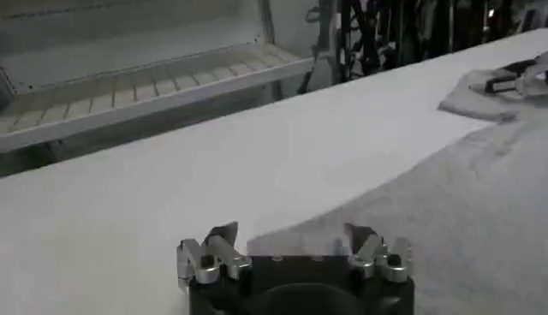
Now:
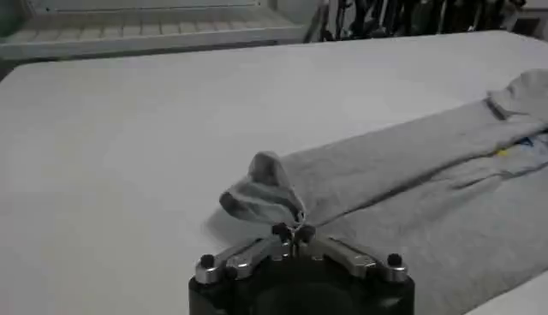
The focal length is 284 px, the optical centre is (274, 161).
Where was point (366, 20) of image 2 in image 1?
[376, 39]
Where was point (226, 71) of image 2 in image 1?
[255, 147]
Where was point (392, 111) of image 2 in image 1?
[521, 181]
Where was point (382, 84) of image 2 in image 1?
[470, 132]
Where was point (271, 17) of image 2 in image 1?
[271, 54]
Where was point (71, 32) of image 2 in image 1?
[56, 110]
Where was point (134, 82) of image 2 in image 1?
[137, 189]
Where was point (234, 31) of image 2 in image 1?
[237, 77]
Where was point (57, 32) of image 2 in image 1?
[41, 114]
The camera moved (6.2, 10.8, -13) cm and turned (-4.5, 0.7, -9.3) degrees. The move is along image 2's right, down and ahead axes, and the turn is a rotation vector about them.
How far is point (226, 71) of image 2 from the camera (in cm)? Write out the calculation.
Match in image 1: (255, 147)
Lens distortion: small
Without the rotation = (255, 147) rotated by (4.5, -0.7, 9.3) degrees = (256, 121)
Shift in y = 121 - 71 = 50 px
Pixels from centre = 121 - 161 = -40 px
Depth = (focal length · move down - pixels from centre · move ahead) / shift = (284 · 10.8 - (-40) · (-13)) / 50 = (3067.2 - 520) / 50 = 2547.2 / 50 = 50.9 cm
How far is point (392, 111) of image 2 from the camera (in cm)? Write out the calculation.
Match in image 1: (521, 181)
Lens distortion: small
Without the rotation = (521, 181) rotated by (4.5, -0.7, 9.3) degrees = (509, 197)
Shift in x = 509 - 392 = 117 px
Pixels from centre = 509 - 274 = 235 px
Depth = (focal length · move right - pixels from centre · move ahead) / shift = (284 · 6.2 - 235 · (-13)) / 117 = (1760.8 - (-3055)) / 117 = 4815.8 / 117 = 41.2 cm
